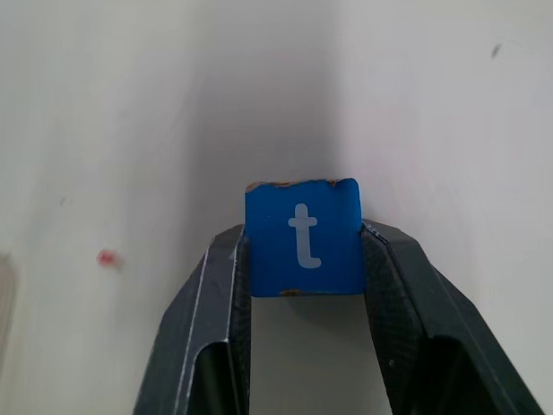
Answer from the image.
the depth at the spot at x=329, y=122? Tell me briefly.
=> It's roughly 11.8 cm from the lens.
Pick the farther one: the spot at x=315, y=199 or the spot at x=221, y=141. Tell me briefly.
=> That's the spot at x=221, y=141.
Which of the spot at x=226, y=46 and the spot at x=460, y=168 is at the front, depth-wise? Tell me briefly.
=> The spot at x=460, y=168.
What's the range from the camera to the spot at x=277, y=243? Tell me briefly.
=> The camera is 9.5 cm from the spot at x=277, y=243.
